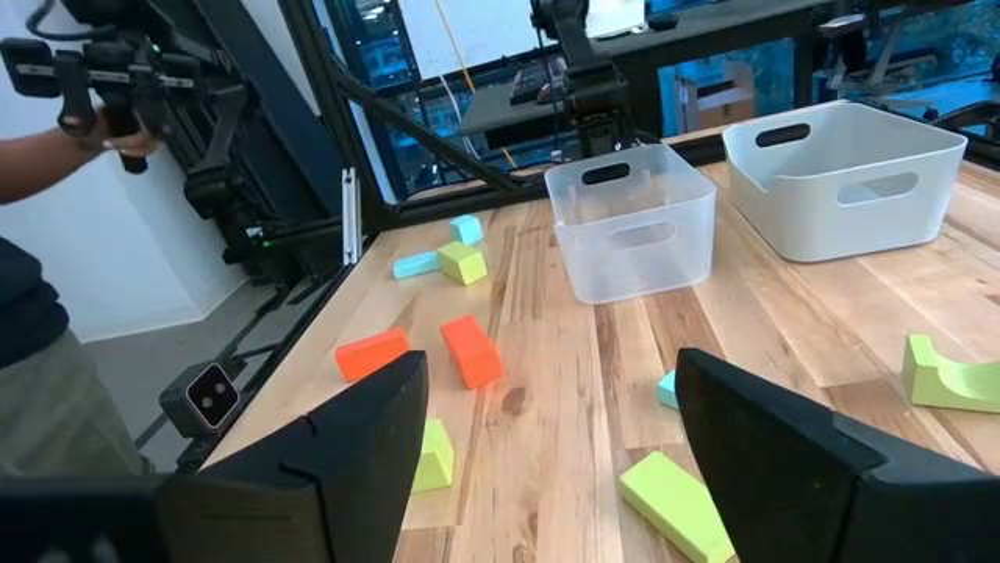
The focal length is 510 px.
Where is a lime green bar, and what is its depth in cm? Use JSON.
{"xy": [664, 493], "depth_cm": 26.0}
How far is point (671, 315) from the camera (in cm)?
42.1
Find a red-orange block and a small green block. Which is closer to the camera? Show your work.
Red-orange block: at (471, 346), depth ≈ 40.2 cm
Small green block: at (435, 468), depth ≈ 31.2 cm
Depths: 31.2 < 40.2
Closer to the camera: small green block
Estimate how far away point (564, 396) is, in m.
0.366
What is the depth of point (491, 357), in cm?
39.8
